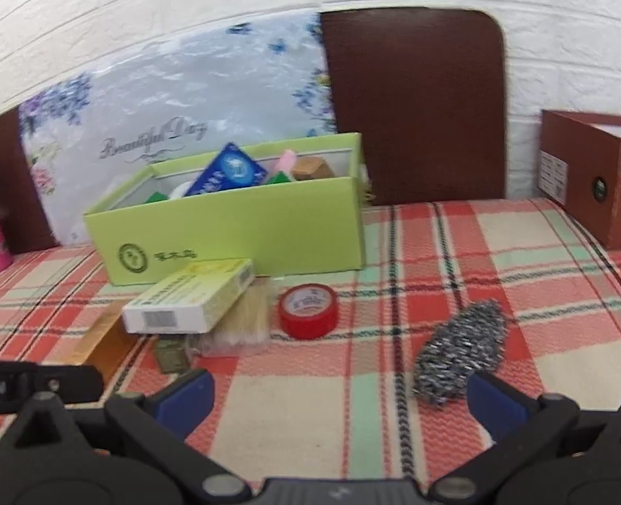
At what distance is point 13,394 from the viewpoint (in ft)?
0.35

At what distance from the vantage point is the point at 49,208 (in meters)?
0.55

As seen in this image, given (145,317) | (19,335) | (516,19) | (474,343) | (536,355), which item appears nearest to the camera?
(474,343)

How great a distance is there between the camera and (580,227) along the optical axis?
1.140 ft

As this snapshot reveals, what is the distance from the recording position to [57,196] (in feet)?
1.76

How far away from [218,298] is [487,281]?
215 millimetres

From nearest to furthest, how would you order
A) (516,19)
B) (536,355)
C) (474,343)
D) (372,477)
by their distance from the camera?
(372,477)
(474,343)
(536,355)
(516,19)

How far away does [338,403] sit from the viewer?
0.751ft

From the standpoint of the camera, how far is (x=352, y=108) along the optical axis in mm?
442

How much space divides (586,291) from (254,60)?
0.42m

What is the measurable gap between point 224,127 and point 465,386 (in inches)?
15.85

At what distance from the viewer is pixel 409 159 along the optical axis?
1.504 feet

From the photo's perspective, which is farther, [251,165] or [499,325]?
[251,165]

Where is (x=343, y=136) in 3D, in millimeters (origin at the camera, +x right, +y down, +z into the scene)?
(37, -135, 445)

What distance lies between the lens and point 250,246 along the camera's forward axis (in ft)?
1.16

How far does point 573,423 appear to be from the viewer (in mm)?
68

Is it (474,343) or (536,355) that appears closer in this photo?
(474,343)

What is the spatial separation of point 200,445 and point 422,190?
1.260 ft

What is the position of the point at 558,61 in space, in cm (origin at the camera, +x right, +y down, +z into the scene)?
(31.2, -25.2, 39.2)

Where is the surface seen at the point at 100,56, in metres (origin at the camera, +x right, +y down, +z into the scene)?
(-0.304, -0.282, 0.459)

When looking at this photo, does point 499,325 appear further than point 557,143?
No

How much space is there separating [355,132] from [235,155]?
0.457 ft

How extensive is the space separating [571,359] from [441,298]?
0.380 ft
